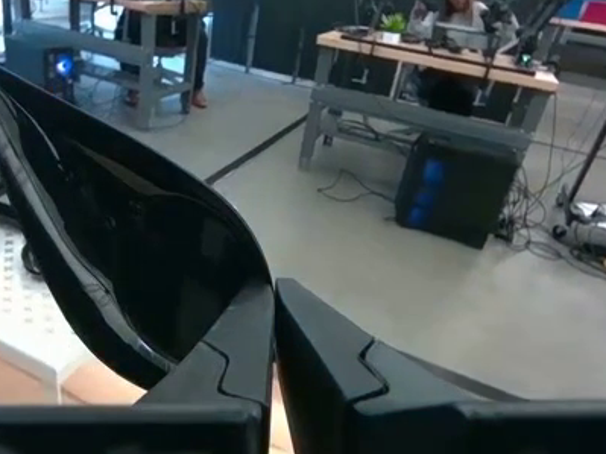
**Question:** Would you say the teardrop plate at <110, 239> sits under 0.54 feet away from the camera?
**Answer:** yes

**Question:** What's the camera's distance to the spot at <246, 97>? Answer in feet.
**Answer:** 14.7

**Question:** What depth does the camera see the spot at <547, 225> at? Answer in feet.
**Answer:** 10.0

